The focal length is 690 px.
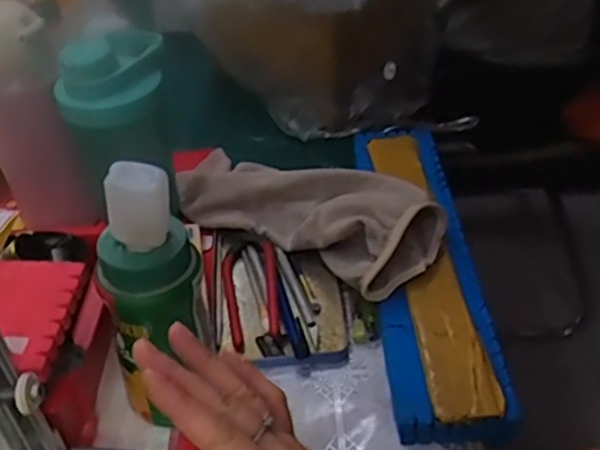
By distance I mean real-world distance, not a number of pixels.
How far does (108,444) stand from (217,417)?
184 millimetres

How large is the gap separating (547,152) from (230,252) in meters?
0.572

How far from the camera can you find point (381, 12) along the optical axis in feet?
2.195

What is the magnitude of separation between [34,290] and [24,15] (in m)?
0.244

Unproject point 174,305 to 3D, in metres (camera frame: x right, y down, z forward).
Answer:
(-0.077, 0.049, 0.418)

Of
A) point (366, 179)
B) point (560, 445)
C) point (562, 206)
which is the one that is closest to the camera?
point (366, 179)

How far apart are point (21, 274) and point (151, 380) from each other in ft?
0.491

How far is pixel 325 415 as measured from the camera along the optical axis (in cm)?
47.5

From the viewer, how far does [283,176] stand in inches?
23.62

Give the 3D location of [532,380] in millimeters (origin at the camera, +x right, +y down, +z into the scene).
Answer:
(410, 274, 1215)

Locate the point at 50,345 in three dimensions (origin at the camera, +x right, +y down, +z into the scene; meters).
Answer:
(-0.139, 0.067, 0.379)

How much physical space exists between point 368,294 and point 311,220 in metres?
0.084

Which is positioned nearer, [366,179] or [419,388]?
[419,388]

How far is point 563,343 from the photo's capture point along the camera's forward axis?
1203mm

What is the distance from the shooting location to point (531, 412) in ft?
4.020

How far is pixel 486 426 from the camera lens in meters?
0.443

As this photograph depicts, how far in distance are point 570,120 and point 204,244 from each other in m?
0.551

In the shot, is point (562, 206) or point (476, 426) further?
point (562, 206)

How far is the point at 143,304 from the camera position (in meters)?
0.410

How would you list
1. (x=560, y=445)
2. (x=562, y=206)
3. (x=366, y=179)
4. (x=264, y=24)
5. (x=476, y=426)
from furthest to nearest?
(x=560, y=445) → (x=562, y=206) → (x=264, y=24) → (x=366, y=179) → (x=476, y=426)

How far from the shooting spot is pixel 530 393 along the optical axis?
1.219 metres

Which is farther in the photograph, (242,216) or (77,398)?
(242,216)

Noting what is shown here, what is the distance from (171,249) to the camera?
0.400 meters
